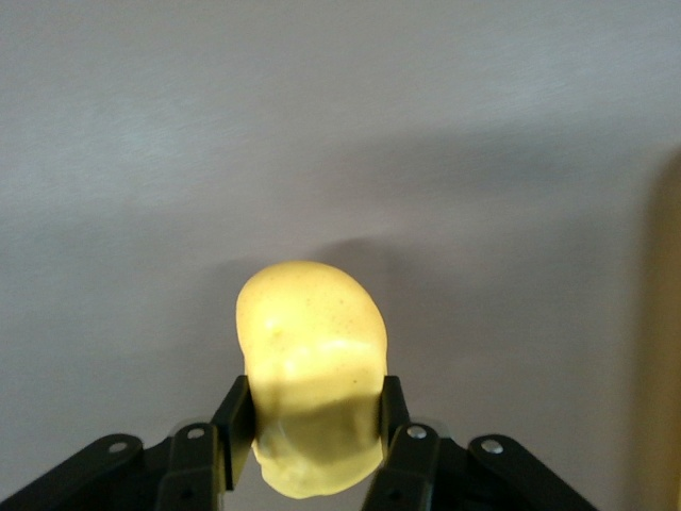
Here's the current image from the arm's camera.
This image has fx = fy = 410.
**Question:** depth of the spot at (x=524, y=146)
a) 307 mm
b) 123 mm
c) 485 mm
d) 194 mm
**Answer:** d) 194 mm

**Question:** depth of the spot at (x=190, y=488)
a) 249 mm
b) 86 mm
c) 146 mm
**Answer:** b) 86 mm

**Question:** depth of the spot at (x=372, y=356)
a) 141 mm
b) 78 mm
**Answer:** a) 141 mm

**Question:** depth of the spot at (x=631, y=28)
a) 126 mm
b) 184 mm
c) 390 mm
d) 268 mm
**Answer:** b) 184 mm

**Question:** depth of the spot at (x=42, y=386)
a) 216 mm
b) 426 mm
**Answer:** a) 216 mm

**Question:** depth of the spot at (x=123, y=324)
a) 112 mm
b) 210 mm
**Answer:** b) 210 mm

